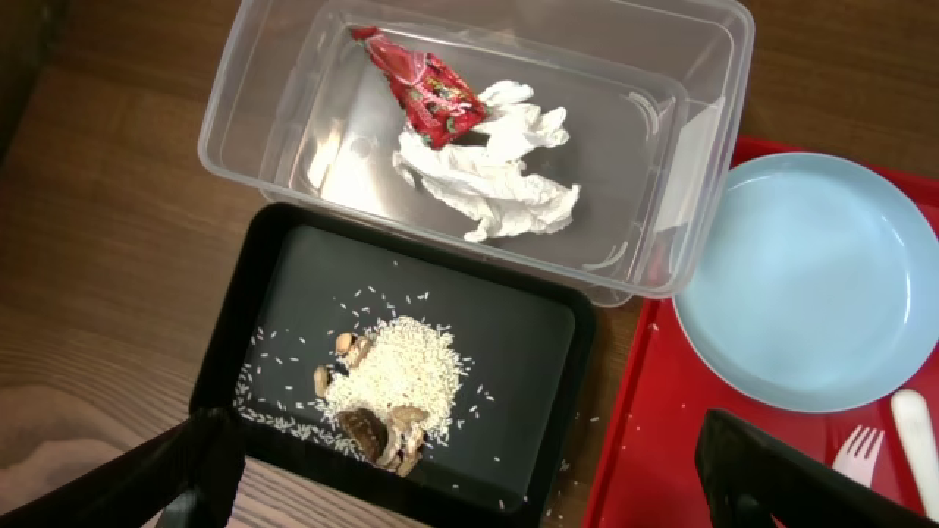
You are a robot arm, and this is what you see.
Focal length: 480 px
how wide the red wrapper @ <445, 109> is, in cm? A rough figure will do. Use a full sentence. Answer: To fit around the red wrapper @ <445, 109>, the fingers should spread 4 cm.
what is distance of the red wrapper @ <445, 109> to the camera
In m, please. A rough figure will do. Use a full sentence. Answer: The camera sees the red wrapper @ <445, 109> at a depth of 0.36 m.
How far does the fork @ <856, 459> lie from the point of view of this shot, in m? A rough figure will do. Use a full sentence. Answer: Looking through the camera, the fork @ <856, 459> is about 0.33 m away.
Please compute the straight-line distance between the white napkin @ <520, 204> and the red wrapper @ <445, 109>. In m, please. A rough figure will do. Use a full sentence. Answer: Measured in 3D, the distance from the white napkin @ <520, 204> to the red wrapper @ <445, 109> is 0.09 m.
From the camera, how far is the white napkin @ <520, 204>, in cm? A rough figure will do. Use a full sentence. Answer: The white napkin @ <520, 204> has a depth from the camera of 35 cm.
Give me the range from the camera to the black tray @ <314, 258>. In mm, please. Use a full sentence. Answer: The depth of the black tray @ <314, 258> is 392 mm.
